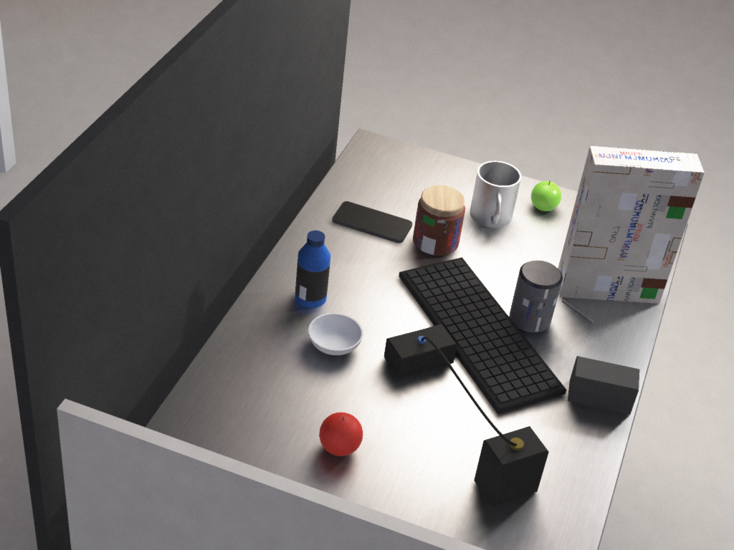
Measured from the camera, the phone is 2.3 m away.
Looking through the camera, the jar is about 2.2 m away.
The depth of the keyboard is 2.0 m.
